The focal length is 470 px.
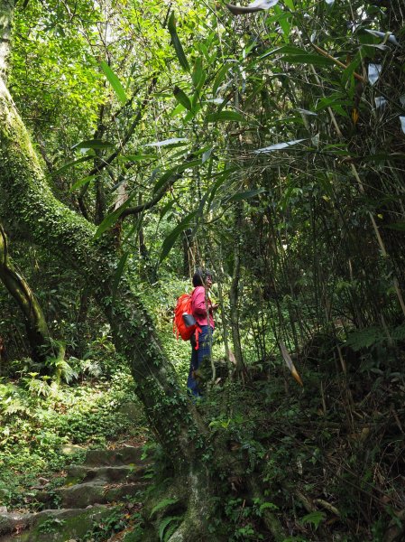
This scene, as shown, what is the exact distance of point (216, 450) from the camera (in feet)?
10.6

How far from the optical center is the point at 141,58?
789 centimetres

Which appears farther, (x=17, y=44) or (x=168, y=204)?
(x=17, y=44)

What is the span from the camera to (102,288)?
3.77m

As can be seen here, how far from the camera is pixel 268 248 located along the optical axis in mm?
3406

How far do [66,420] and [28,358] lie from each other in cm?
176

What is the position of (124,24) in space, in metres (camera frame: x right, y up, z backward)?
(-1.29, 4.04, -7.72)

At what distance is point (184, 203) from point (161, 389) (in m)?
2.66

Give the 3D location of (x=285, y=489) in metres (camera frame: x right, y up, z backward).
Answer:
(0.48, -1.26, -2.71)

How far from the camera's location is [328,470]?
2.50 meters

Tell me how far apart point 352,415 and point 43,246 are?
2.96 meters

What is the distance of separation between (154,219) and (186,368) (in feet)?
12.7

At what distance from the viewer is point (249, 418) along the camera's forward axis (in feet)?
10.5

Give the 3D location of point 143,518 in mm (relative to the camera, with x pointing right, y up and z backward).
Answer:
(-415, -1746, -3324)

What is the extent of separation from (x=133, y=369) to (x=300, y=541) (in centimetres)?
166

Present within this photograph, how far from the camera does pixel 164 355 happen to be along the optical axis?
3.62 m

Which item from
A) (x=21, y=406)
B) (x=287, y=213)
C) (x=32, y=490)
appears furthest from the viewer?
(x=21, y=406)

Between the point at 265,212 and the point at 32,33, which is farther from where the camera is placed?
the point at 32,33

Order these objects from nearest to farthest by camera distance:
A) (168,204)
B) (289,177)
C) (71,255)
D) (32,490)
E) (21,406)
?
(168,204) → (289,177) → (71,255) → (32,490) → (21,406)

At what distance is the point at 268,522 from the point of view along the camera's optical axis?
266 cm

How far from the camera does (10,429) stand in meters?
6.64

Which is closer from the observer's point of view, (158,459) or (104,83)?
(158,459)

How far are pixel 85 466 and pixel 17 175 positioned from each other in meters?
3.28
